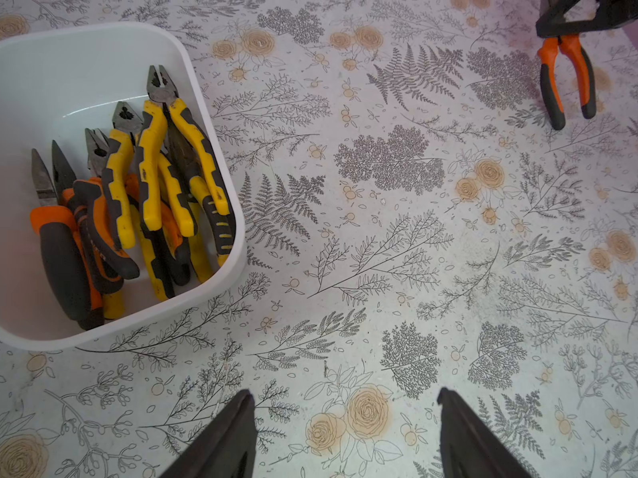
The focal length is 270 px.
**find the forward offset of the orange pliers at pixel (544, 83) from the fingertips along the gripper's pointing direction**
About 13.1 inches along the axis.

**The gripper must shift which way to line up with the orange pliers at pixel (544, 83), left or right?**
Right, as far as I can tell.

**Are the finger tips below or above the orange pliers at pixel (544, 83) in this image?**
In the image, the finger tips are below the orange pliers at pixel (544, 83).

